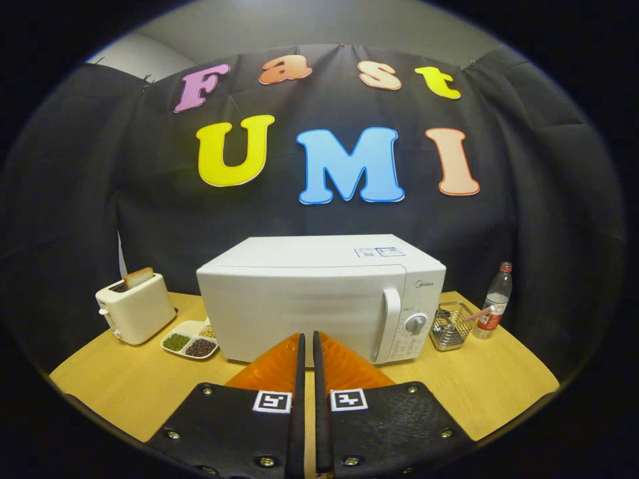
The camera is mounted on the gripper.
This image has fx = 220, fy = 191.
Query: Not the pixel distance, the real one: how far is the divided white plate at (x=189, y=342) from the cream toaster at (x=135, y=307)?
(A) 348 millimetres
(B) 704 millimetres
(C) 172 millimetres
(D) 1423 millimetres
Result: (C)
Query: Does the camera see the cream toaster at (x=135, y=307) at a greater distance than the white microwave at (x=317, y=299)?
(A) Yes
(B) No
Result: (A)
Query: Calculate the distance from the white microwave at (x=317, y=299) to the spot at pixel (x=178, y=166).
(A) 807 millimetres
(B) 1558 millimetres
Result: (A)
